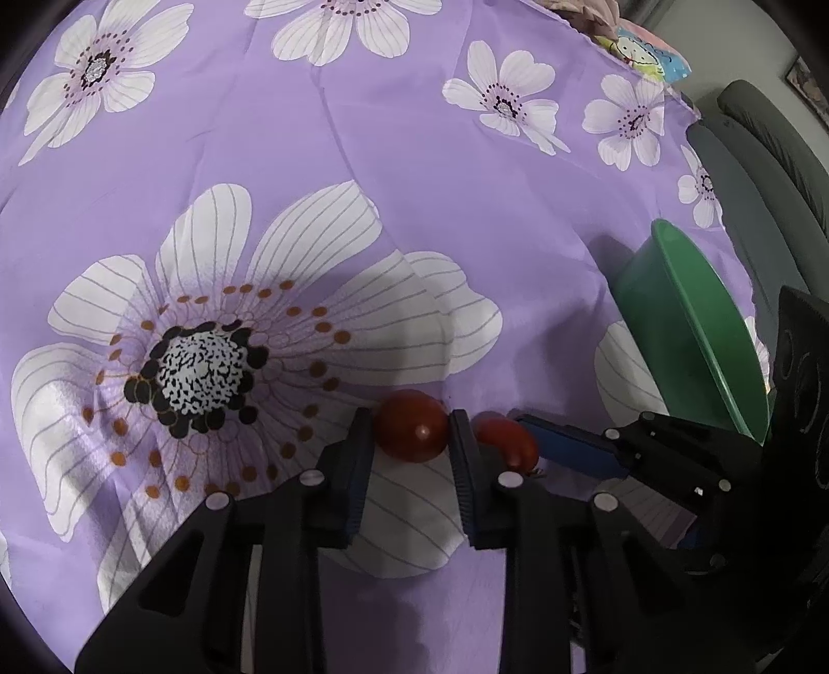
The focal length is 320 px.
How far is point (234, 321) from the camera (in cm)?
10.3
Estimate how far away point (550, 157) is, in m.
0.339
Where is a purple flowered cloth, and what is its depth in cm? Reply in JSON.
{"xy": [266, 216], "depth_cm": 15.2}
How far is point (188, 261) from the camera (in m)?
0.124
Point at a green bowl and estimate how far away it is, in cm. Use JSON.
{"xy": [680, 314], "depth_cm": 13.4}
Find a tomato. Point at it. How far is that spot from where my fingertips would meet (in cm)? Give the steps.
Where the fingertips would meet: at (415, 421), depth ≈ 13.1 cm
Tomato: at (410, 422), depth ≈ 11.1 cm
Forward = object depth - fingertip depth = 11.1 - 13.1 = -2.0 cm
Right of the fingertips ≈ -0.2 cm
Down from the fingertips ≈ -0.5 cm
Straight-line distance = sqrt(forward^2 + right^2 + down^2) = sqrt((-2.0)^2 + (-0.2)^2 + (-0.5)^2) = 2.1 cm
